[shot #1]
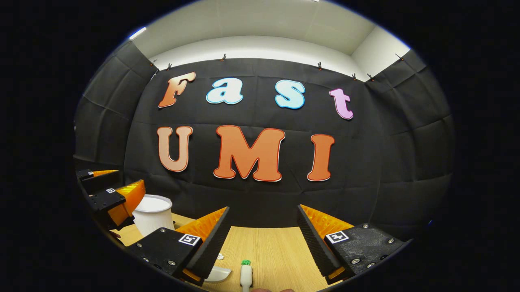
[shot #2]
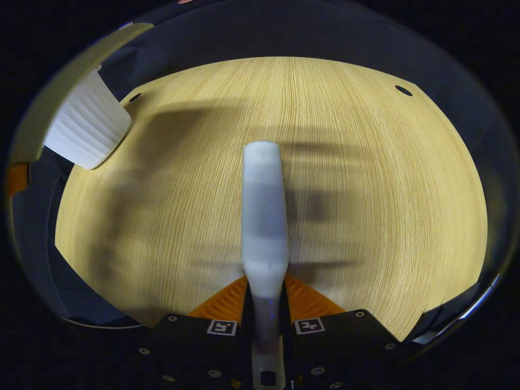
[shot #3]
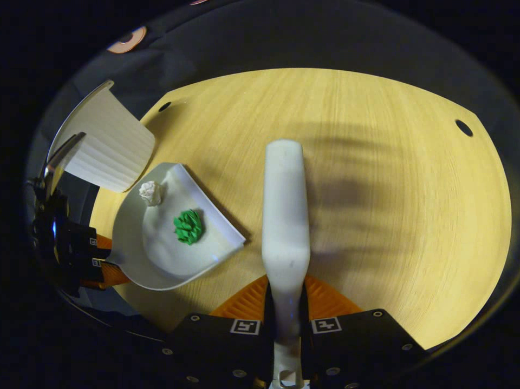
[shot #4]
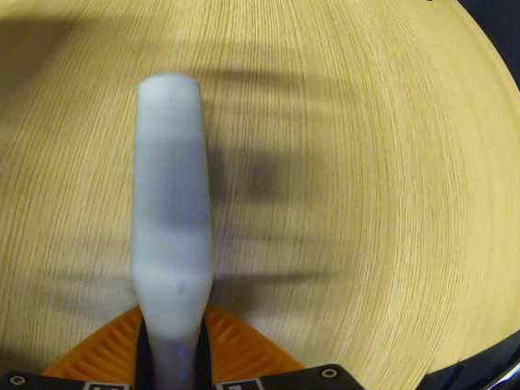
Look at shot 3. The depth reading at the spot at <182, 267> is 0.182 meters.
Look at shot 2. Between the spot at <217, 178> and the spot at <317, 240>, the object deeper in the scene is the spot at <217, 178>.
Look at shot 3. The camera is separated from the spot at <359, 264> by 0.130 meters.
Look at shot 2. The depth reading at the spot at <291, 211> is 0.162 meters.
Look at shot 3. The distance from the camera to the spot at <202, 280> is 0.170 meters.
